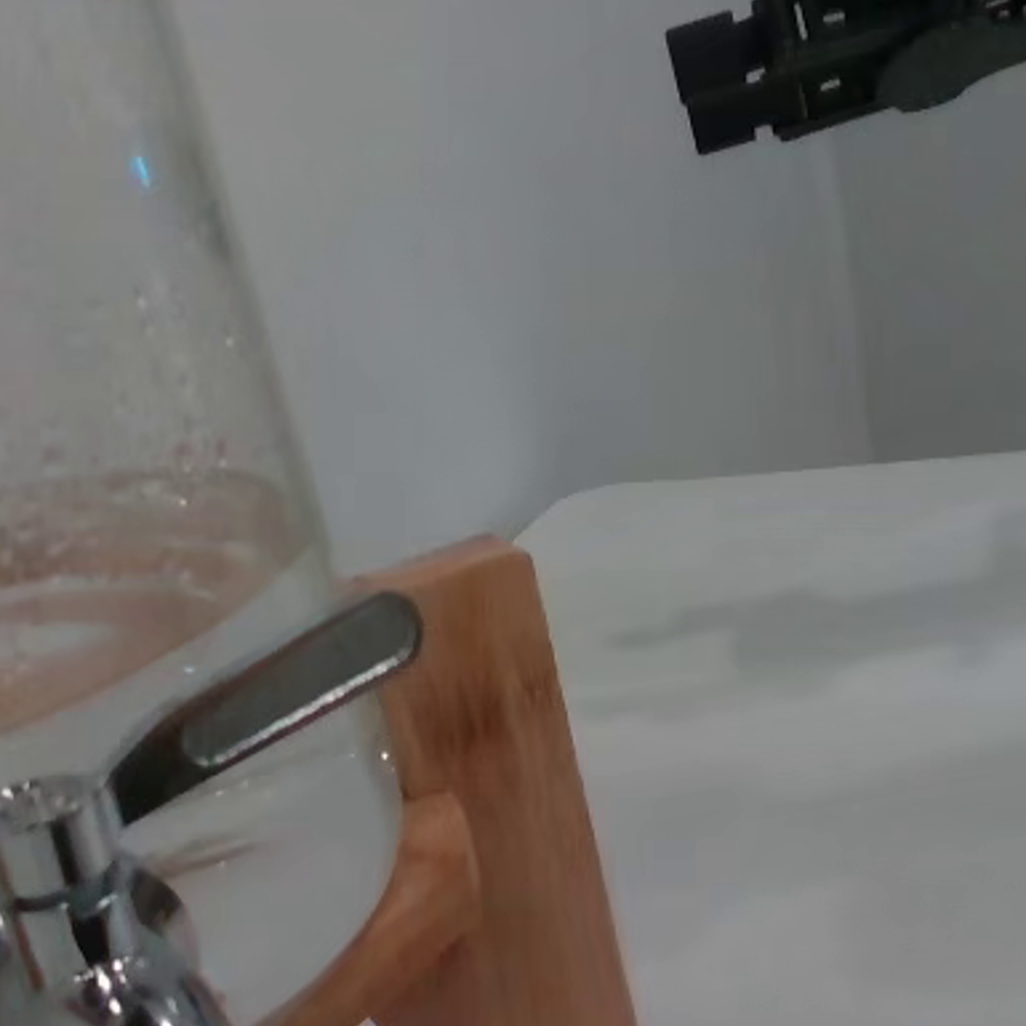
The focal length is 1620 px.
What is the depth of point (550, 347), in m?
0.84
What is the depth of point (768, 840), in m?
0.45
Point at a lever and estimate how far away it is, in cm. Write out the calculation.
Position in the image: (262, 699)
Endpoints: (112, 790), (419, 613)
Span in pixels = sqrt((419 - 112)^2 + (790 - 613)^2) = 354 px
Actual span: about 4.0 cm
Distance = focal length * actual span / span in pixels = 1620 * 4.0 / 354 = 18.3 cm
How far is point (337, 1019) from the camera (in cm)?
24.0
